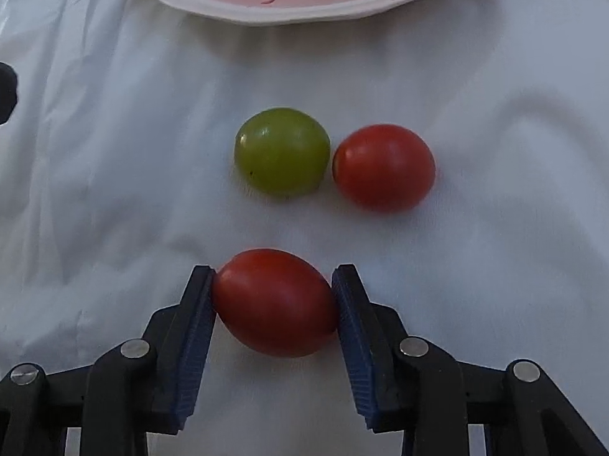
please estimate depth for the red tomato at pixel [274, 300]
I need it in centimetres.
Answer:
10.2
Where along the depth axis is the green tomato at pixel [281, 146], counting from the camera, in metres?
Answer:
0.125
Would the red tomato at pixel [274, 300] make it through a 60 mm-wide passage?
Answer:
yes
